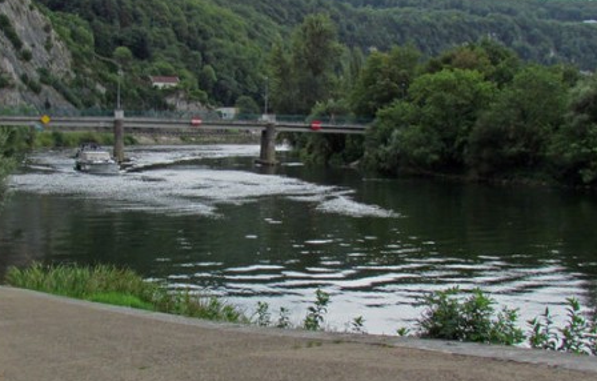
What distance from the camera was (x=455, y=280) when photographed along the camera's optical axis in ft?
89.4

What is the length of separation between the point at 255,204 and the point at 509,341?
3993cm

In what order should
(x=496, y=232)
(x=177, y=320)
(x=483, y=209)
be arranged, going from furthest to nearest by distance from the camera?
(x=483, y=209) > (x=496, y=232) > (x=177, y=320)

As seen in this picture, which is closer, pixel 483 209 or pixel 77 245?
pixel 77 245

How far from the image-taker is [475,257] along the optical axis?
32549mm

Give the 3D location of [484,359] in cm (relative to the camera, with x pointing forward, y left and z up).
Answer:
(997, -228, -207)

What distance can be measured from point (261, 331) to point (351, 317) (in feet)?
29.2

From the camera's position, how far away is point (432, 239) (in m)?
37.8

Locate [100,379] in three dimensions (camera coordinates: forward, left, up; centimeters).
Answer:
(962, 240, -228)

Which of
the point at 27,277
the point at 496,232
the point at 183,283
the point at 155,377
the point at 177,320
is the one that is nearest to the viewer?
the point at 155,377

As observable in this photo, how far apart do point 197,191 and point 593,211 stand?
2804 cm

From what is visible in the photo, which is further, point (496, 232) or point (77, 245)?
point (496, 232)

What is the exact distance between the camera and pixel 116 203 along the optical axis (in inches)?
2027

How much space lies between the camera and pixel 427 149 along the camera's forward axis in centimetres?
7789

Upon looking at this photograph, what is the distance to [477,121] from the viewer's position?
7489cm

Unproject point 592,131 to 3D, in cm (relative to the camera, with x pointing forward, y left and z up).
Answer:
(6268, -2284, 465)

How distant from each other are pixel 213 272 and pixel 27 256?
8293 millimetres

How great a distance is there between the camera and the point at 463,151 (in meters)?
78.6

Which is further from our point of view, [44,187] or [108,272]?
[44,187]

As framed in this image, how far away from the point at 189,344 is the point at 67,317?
4.08 meters

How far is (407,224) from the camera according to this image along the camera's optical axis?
43.0 metres

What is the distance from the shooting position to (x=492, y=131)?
73.2 metres

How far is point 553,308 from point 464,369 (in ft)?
49.1
